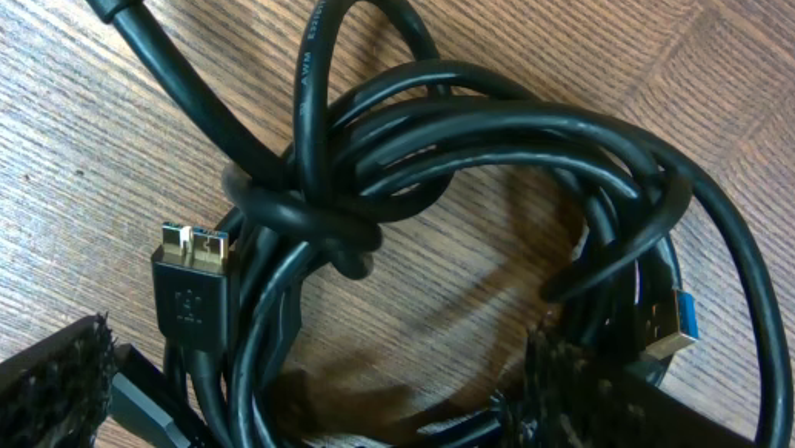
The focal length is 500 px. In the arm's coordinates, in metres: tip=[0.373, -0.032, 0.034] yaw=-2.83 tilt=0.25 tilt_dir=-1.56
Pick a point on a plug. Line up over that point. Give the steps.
Plug: at (194, 270)
Where the gripper would land: (315, 295)
Gap right in the picture ≈ -0.023 m
Gap up in the picture ≈ 0.018 m
Picture right, in the arm's axes = (cos(yaw), sin(yaw)) = (cos(-2.83), sin(-2.83)) = (-0.952, -0.307)
Picture up, in the arm's axes = (-sin(yaw), cos(yaw)) = (0.307, -0.952)
Move = gap right × picture right + gap up × picture up = -0.023 × (-0.952, -0.307) + 0.018 × (0.307, -0.952) = (0.027, -0.010) m
Target = tip + move = (0.373, -0.032) + (0.027, -0.010) = (0.400, -0.042) m
Length of the move = √(0.027² + (-0.010)²) = 0.029 m
Lined up before the move (within 0.02 m)? 0.029 ≥ 0.02, so no
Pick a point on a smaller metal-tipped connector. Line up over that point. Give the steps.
Smaller metal-tipped connector: at (669, 322)
Where the gripper would land: (315, 295)
Gap right in the picture ≈ 0.079 m
Gap up in the picture ≈ -0.002 m
Picture right, in the arm's axes = (cos(yaw), sin(yaw)) = (cos(-2.83), sin(-2.83)) = (-0.952, -0.307)
Picture up, in the arm's axes = (-sin(yaw), cos(yaw)) = (0.307, -0.952)
Move = gap right × picture right + gap up × picture up = 0.079 × (-0.952, -0.307) + (-0.002) × (0.307, -0.952) = (-0.076, -0.022) m
Target = tip + move = (0.373, -0.032) + (-0.076, -0.022) = (0.297, -0.054) m
Length of the move = √((-0.076)² + (-0.022)²) = 0.079 m
Lined up before the move (within 0.02 m)? 0.079 ≥ 0.02, so no
